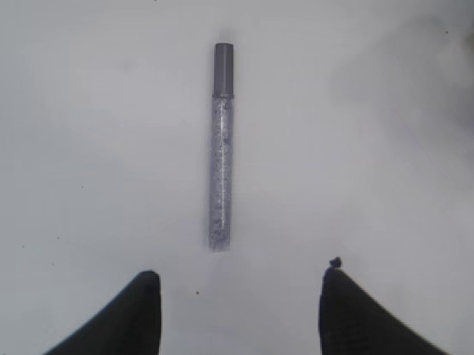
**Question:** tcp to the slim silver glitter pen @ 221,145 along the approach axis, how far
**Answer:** 15.3 centimeters.

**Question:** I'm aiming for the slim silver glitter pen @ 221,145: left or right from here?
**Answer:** Left.

